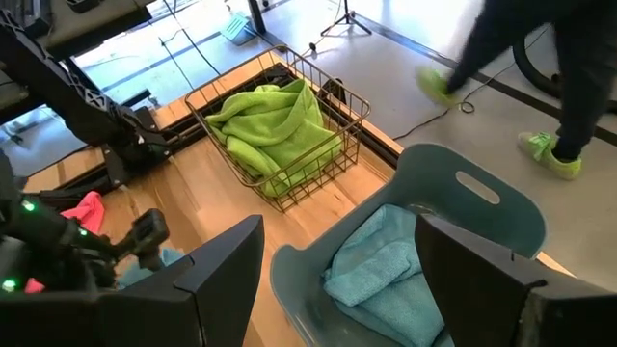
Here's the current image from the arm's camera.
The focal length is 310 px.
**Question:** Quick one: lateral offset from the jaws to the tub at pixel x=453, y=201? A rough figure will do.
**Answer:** 18 centimeters to the right

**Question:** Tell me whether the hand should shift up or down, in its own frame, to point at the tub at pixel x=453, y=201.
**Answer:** down

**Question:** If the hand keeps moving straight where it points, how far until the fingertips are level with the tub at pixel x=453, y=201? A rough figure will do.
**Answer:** around 30 centimeters

